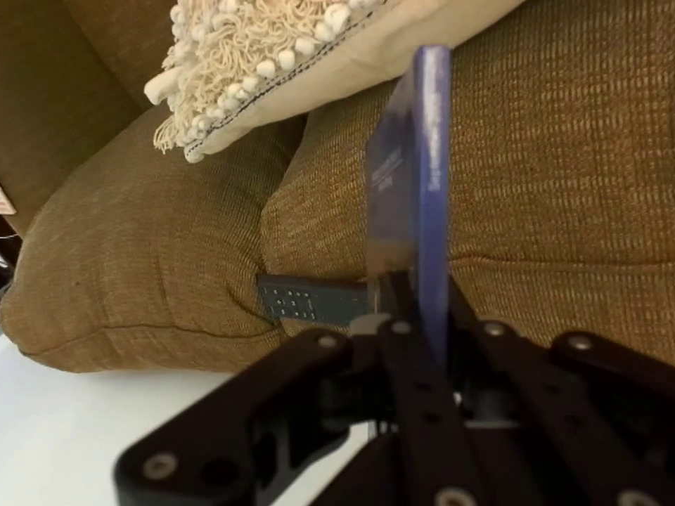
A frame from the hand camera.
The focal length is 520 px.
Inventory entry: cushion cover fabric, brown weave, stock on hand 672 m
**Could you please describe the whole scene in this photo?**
A dark gripper holds a thin blue object that looks like a book in front of brown woven cushions. A cream pillow with fringe and pom-pom-like tufts is at the top, and a dark object with small buttons, like a remote control, lies behind the gripper. A white surface is visible at the lower left.

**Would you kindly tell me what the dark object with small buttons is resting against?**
The brown cushions

**Are the camera and the surface at (667, 119) more than 7 in apart?**
yes

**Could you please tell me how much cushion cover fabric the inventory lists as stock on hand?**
The inventory lists 672 m of cushion cover fabric on hand.

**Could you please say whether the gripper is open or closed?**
The gripper is closed on a thin blue object.

